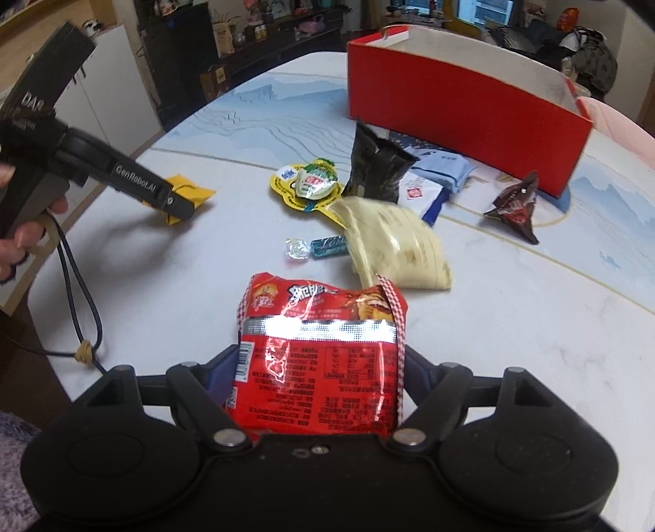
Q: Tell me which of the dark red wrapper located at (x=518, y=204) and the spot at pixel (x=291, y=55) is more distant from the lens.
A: That's the spot at pixel (x=291, y=55).
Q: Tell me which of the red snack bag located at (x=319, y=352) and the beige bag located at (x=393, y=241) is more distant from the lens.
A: That's the beige bag.
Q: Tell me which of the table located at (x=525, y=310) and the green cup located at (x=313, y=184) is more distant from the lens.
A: That's the green cup.
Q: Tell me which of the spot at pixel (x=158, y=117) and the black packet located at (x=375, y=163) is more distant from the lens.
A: That's the spot at pixel (x=158, y=117).
